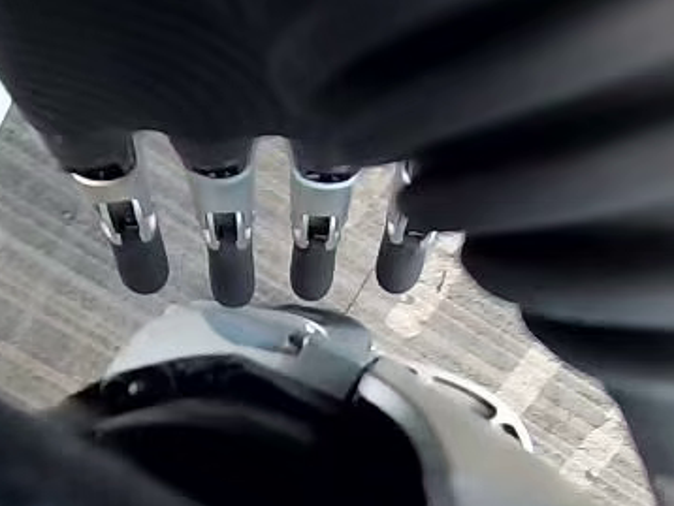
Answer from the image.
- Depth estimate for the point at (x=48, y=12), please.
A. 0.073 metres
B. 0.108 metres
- A
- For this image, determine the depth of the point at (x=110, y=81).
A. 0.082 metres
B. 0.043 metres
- A
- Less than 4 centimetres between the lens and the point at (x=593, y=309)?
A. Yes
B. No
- B
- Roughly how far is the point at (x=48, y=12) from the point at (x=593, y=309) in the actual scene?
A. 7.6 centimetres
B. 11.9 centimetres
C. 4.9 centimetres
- A
